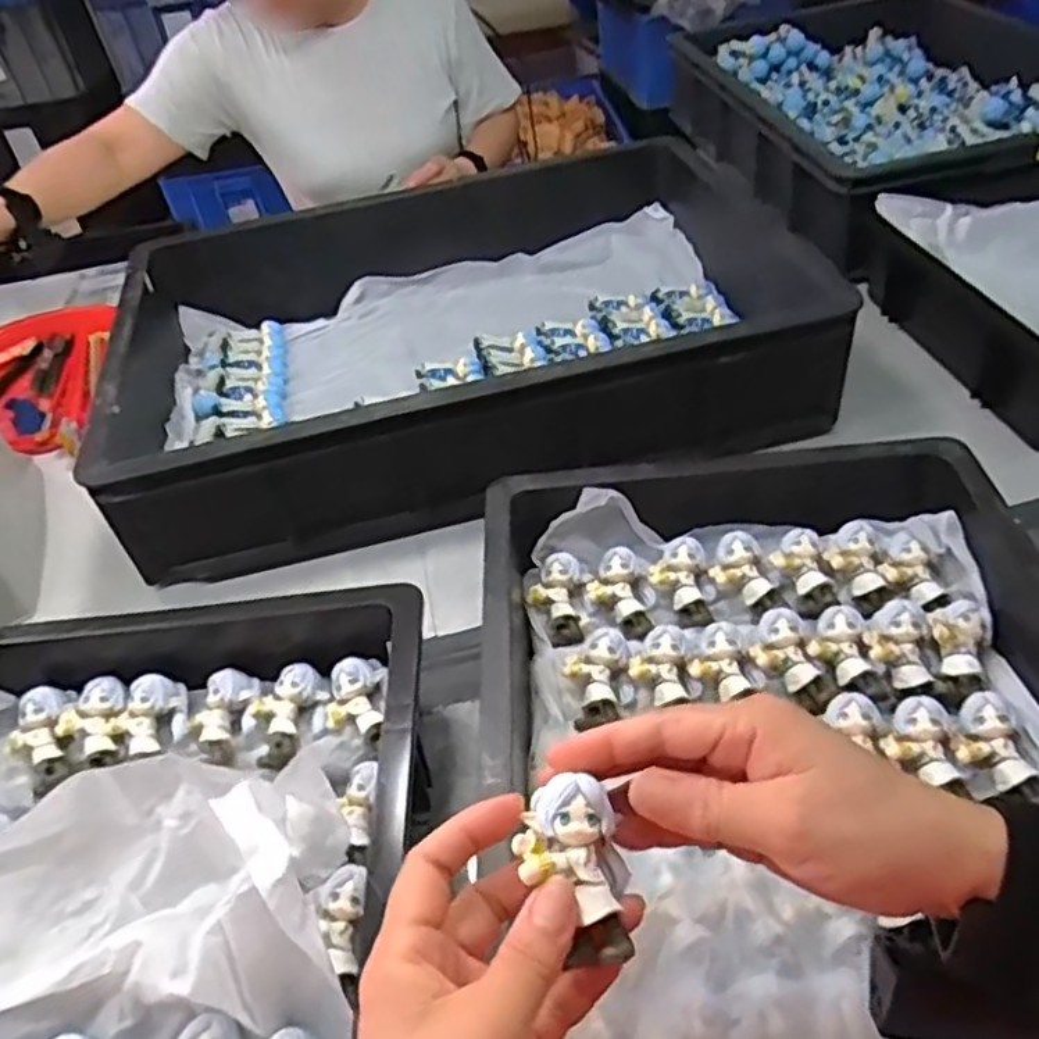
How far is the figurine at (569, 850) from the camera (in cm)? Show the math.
Opposite edges: (558, 774), (592, 967)
Real size: about 6.9 cm
Size in pixels = sqrt((592 - 558)^2 + (967 - 774)^2) = 196 px
Focal length: about 830 px
Distance from the camera = focal length * real size / size in pixels = 830 * 6.9 / 196 = 29.2 cm
